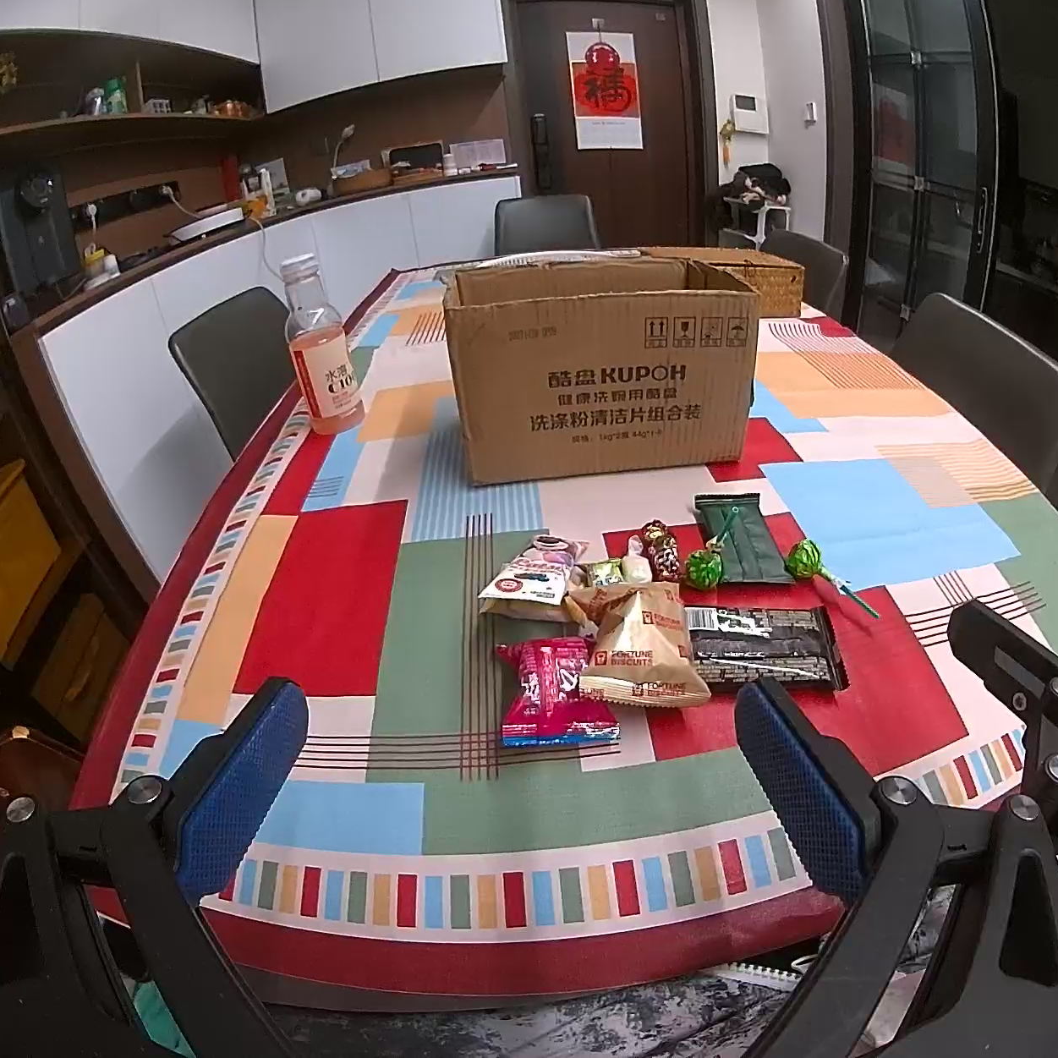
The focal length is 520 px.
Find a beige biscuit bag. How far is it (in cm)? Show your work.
Position in the image: (642, 659)
Edges: (632, 583), (646, 706)
Size in the image = √((646 - 632)² + (706 - 583)²) = 124 px
Physical size ≈ 6.0 cm
Distance from the camera = focal length × physical size / size in the image = 520 × 6.0 / 124 = 25.2 cm
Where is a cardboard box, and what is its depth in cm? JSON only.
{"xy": [600, 364], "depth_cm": 35.0}
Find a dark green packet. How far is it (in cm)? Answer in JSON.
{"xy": [754, 559], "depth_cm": 31.7}
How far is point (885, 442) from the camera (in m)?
0.426
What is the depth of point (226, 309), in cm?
85.2
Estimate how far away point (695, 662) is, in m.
0.255
